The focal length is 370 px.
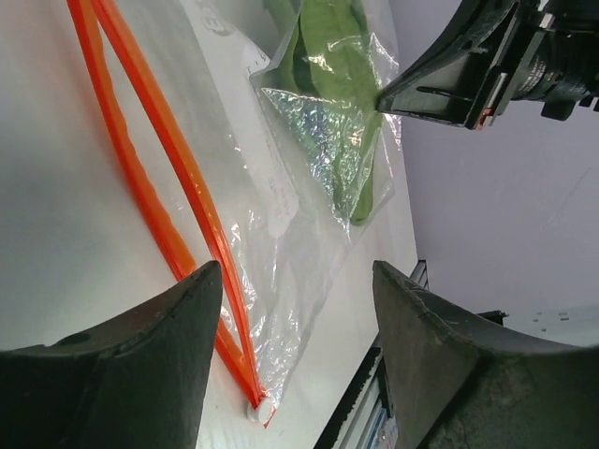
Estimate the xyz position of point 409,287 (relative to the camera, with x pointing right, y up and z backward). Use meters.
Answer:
(0.033, -0.019, -0.112)

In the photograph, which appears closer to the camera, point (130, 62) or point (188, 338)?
point (188, 338)

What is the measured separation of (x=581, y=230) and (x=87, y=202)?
31.03 inches

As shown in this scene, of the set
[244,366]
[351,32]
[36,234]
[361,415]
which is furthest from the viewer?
[361,415]

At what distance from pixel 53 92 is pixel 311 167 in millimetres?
199

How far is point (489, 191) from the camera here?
0.709 meters

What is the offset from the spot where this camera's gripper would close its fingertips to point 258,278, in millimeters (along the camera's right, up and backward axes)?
(-27, -17, -94)

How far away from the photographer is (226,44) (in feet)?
0.731

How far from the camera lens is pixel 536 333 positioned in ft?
1.365

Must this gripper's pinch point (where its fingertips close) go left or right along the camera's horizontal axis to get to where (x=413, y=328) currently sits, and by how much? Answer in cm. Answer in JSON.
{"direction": "right", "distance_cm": 3.2}

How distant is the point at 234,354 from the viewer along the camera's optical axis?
206 mm

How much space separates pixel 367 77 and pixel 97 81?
20.3 centimetres

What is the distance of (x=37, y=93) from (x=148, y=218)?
6.3 cm

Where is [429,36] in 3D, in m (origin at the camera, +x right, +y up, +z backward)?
(0.244, 0.365, -0.695)

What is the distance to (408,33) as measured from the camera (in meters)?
0.709

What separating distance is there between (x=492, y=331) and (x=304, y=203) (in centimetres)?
23.6

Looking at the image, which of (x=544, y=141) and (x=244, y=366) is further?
(x=544, y=141)

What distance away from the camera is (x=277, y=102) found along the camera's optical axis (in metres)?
0.257

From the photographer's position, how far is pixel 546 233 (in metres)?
0.684

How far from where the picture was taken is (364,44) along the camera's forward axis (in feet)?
0.914

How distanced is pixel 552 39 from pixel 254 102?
0.847ft

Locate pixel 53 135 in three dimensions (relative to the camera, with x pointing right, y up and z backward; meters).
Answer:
(-0.094, 0.034, -0.136)

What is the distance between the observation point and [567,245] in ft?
2.208

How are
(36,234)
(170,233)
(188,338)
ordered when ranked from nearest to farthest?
(188,338) → (36,234) → (170,233)

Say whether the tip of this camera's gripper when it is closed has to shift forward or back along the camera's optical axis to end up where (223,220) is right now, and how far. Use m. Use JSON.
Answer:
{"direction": "forward", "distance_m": 0.067}

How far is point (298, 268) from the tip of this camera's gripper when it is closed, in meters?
0.145

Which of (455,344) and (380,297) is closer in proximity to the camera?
(455,344)
